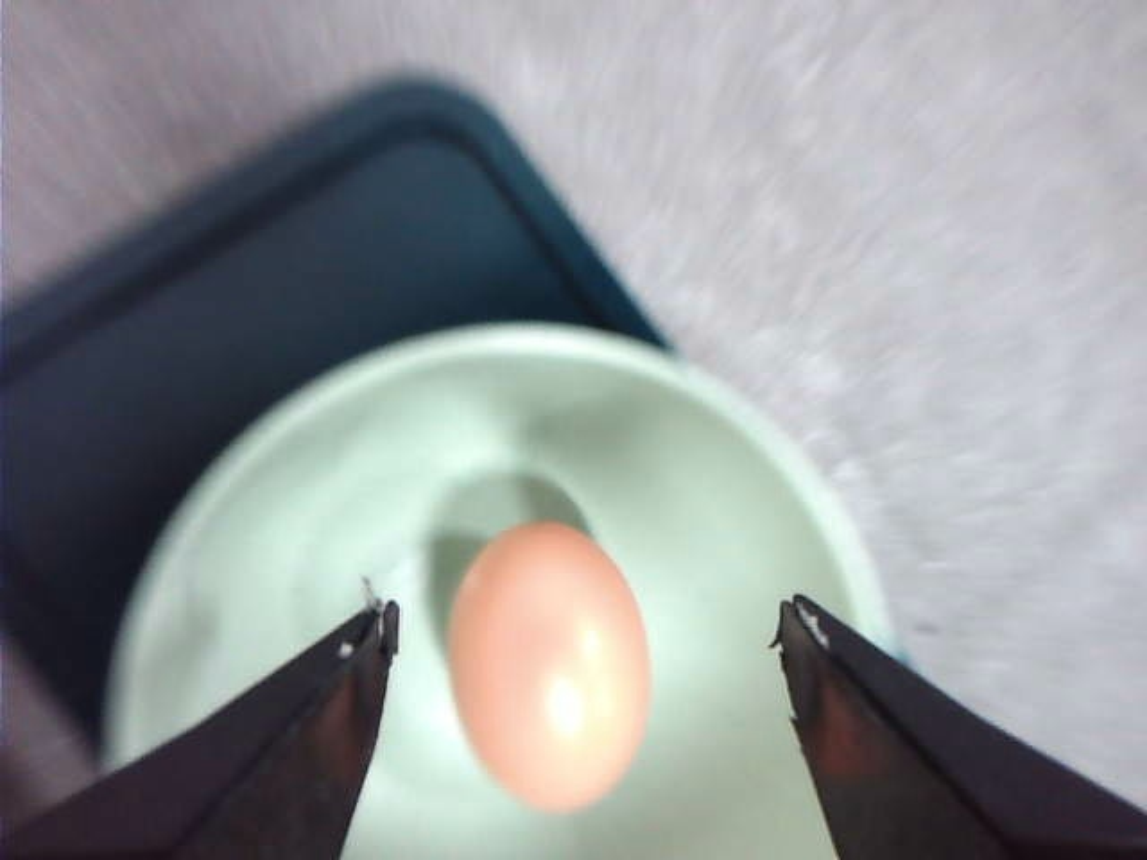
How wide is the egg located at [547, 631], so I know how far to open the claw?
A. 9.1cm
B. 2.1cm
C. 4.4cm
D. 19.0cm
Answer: C. 4.4cm
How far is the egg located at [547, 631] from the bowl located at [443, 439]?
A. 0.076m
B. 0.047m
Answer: B. 0.047m
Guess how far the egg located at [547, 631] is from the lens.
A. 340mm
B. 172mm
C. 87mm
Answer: B. 172mm
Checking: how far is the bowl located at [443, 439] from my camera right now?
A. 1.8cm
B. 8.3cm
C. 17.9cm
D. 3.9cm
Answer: C. 17.9cm
